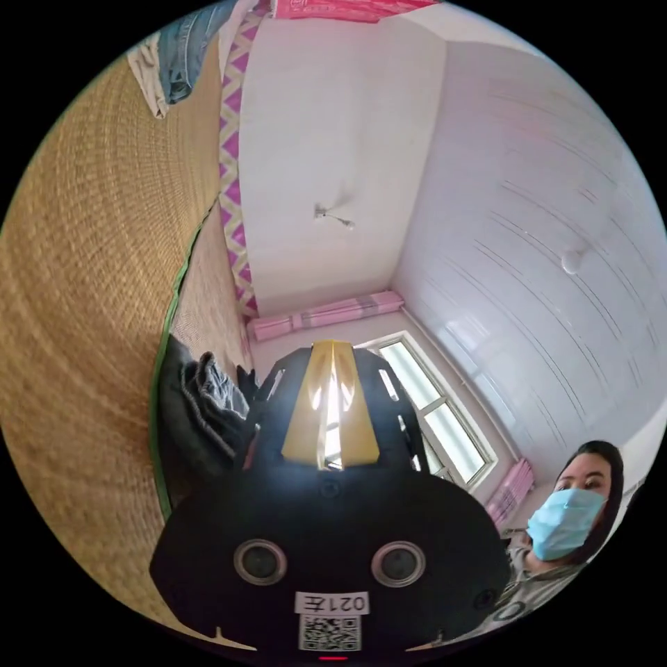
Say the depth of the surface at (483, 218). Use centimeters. Roughly 158.0 centimeters.
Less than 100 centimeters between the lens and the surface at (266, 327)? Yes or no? No.
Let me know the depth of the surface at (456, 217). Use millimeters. Roughly 1872 millimeters.
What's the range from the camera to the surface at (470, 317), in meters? Roughly 2.159 meters.
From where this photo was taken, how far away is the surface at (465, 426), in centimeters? Roughly 221.0 centimeters.
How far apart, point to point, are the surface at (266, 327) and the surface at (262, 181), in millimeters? Roughly 1680 millimeters.
